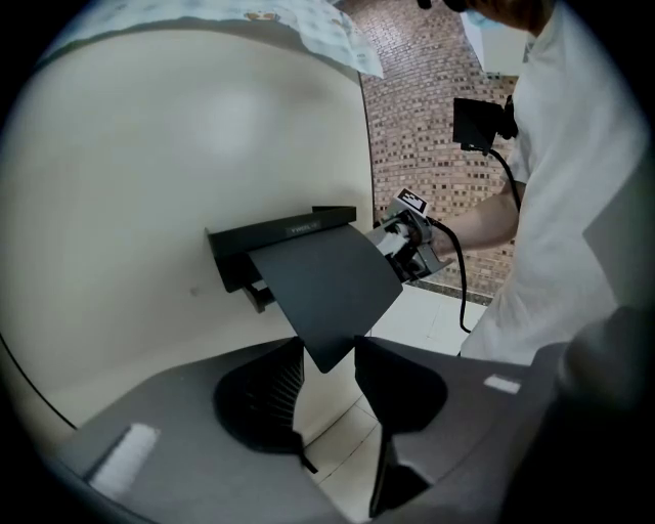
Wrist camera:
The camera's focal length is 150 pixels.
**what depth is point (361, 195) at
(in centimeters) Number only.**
36.6

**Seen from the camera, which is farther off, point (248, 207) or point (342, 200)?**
point (342, 200)

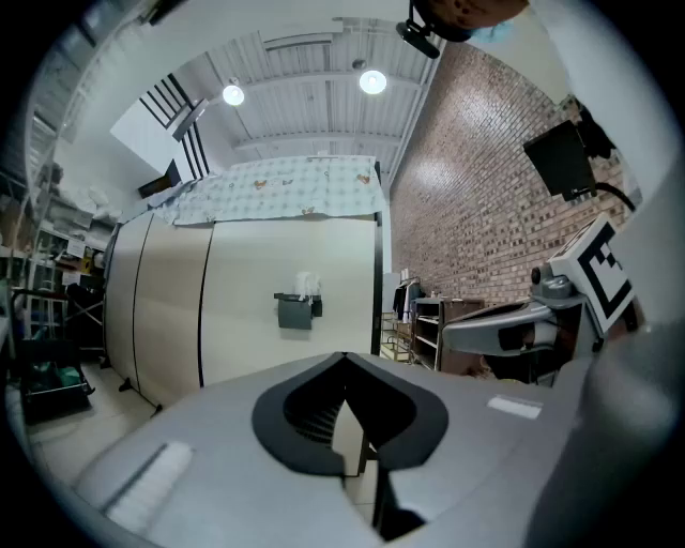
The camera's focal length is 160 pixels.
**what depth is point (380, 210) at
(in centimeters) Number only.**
67.9

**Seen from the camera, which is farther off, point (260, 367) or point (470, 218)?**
point (470, 218)

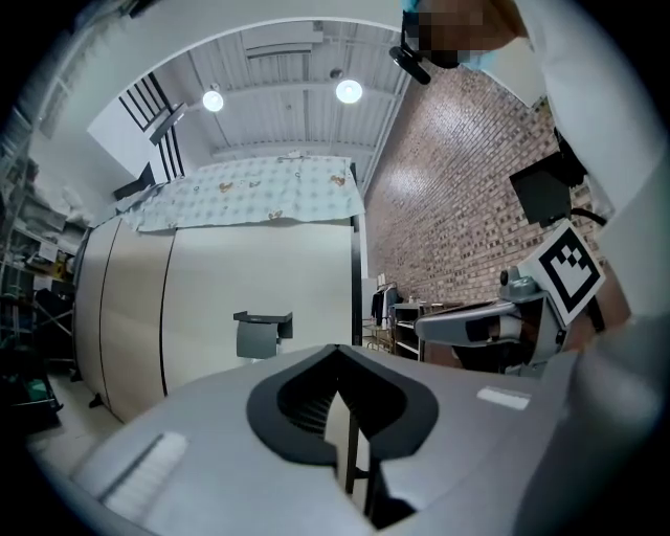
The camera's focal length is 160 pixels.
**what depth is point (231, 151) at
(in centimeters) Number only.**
406.8

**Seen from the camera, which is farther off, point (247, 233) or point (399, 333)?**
point (399, 333)

